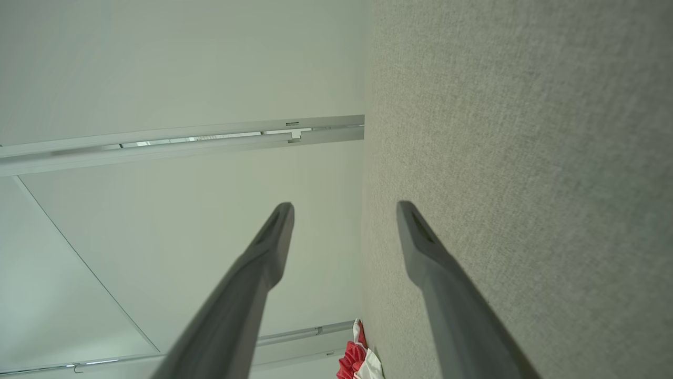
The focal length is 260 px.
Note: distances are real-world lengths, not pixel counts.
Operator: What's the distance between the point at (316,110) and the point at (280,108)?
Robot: The distance is about 9.2 cm.
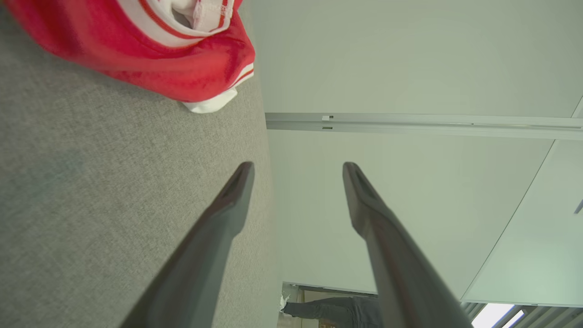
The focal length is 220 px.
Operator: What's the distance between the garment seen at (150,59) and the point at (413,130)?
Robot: The distance is about 72.6 cm.
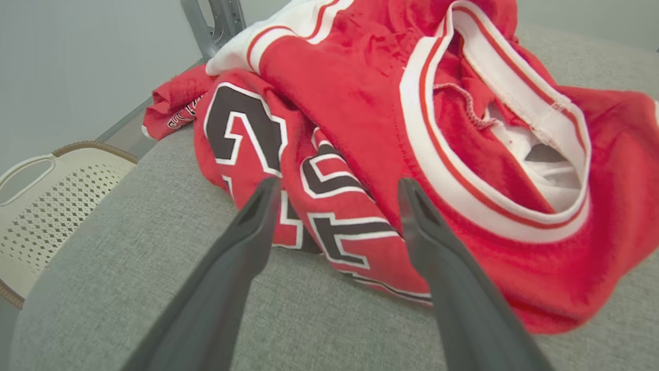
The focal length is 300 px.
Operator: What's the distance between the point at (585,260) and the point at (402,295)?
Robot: The distance is about 7.7 cm.
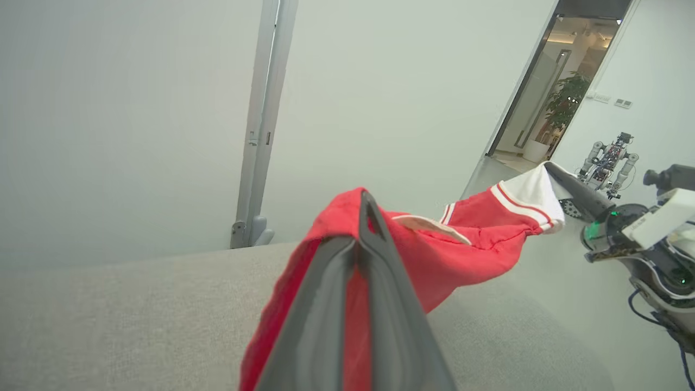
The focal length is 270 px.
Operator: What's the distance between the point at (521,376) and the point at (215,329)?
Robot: The distance is about 44.4 cm.
